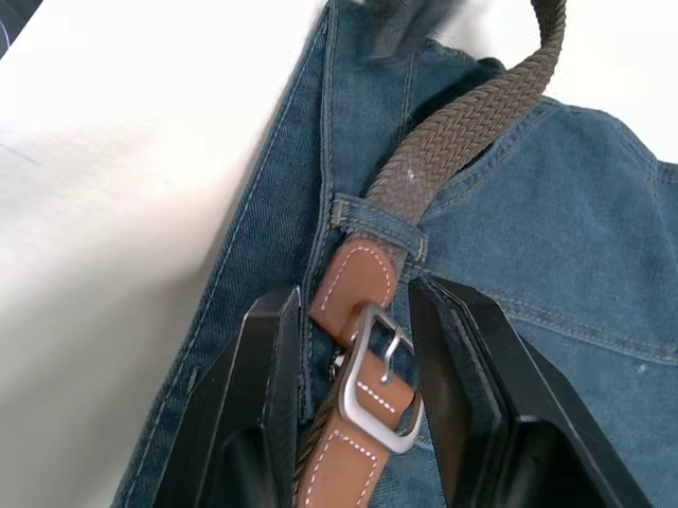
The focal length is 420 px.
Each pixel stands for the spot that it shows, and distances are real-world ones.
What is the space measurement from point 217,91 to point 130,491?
0.475 ft

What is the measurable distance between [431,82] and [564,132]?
0.108 m

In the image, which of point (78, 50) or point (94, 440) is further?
point (78, 50)

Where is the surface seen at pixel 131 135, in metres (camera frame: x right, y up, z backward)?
(-0.076, 0.042, -0.154)

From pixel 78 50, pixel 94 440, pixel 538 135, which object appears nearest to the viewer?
pixel 94 440

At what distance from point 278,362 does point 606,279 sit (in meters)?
0.239

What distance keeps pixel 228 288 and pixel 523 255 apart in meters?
0.151

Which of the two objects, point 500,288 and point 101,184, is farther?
point 500,288

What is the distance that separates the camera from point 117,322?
0.453ft

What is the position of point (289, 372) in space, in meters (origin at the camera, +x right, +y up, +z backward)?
(-0.009, -0.023, -0.077)

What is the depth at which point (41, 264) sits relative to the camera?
0.134 m

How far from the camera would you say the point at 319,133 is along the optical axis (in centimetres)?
17.2

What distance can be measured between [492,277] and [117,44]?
7.44 inches

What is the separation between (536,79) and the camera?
0.560ft

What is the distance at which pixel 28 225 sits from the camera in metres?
0.135

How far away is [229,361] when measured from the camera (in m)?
0.068

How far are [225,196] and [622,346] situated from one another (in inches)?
8.94

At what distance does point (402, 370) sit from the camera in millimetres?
156

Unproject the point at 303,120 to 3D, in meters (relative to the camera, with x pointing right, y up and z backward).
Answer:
(-0.014, 0.054, -0.173)

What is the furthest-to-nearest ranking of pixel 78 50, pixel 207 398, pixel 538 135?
pixel 538 135 > pixel 78 50 > pixel 207 398

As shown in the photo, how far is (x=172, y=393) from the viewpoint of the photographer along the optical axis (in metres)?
0.129

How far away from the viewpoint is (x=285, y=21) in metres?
0.193

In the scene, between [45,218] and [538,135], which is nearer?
[45,218]
